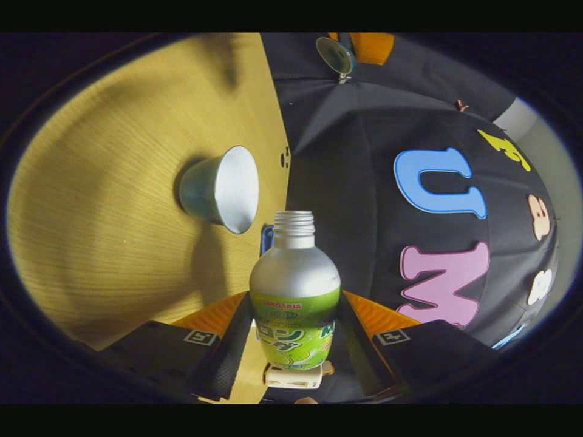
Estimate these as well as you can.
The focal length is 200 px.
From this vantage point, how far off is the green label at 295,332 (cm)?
11 cm.
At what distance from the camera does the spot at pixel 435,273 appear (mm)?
391 mm.
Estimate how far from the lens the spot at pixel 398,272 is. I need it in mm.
432 mm.
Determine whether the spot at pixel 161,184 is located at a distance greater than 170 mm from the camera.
Nope.
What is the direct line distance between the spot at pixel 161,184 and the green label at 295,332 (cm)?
15 cm.
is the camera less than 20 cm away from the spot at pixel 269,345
Yep.
